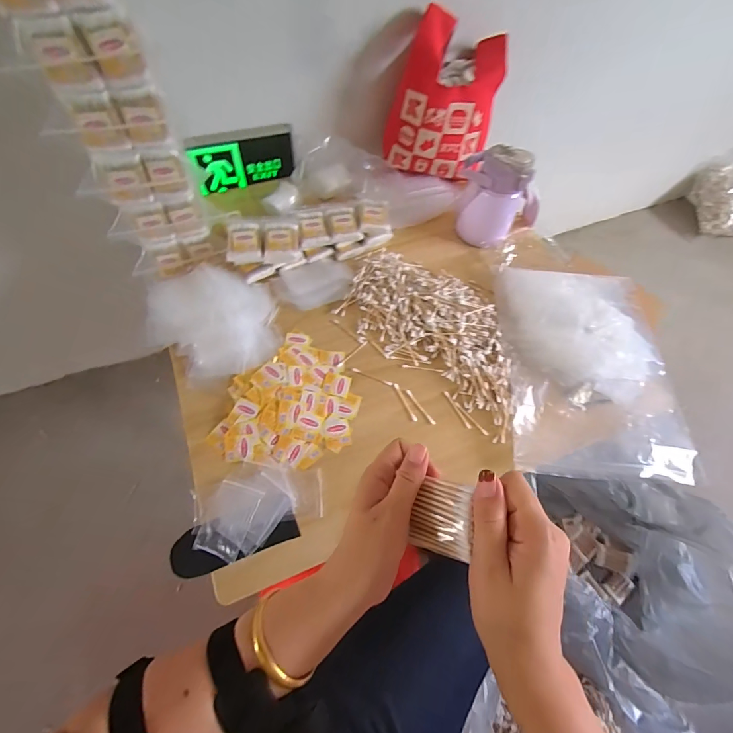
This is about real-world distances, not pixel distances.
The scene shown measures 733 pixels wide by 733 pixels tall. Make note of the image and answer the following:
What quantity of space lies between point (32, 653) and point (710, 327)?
2.251 metres

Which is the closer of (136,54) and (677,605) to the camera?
(136,54)

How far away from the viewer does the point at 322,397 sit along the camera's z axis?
0.601 meters

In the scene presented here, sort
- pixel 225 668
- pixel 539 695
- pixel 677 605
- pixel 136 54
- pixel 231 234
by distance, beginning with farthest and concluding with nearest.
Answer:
pixel 677 605, pixel 231 234, pixel 136 54, pixel 225 668, pixel 539 695

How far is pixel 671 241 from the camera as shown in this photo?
1.503m

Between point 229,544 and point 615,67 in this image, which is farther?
point 615,67

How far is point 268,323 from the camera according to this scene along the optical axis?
0.648m

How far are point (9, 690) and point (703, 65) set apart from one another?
282.8cm

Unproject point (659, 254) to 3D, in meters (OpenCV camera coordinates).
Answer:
(1.164, -0.445, 1.486)

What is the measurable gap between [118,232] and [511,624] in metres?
0.711

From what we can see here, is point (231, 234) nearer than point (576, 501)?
Yes

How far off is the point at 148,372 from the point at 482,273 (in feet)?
3.188

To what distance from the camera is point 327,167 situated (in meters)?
0.759

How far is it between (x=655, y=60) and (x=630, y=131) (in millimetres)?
233

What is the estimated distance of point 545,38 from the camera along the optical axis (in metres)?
1.501

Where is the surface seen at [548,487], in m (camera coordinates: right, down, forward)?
(0.505, 0.334, 1.036)

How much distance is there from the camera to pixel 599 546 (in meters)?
0.941

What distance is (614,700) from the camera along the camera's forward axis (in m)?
0.699

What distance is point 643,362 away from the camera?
0.637 m

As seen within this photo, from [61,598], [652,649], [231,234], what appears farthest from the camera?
[61,598]

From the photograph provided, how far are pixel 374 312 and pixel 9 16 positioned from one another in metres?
0.550

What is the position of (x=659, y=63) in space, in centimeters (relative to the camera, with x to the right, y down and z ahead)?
(112.0, -115.5, 142.8)

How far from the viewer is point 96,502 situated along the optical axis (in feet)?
3.204
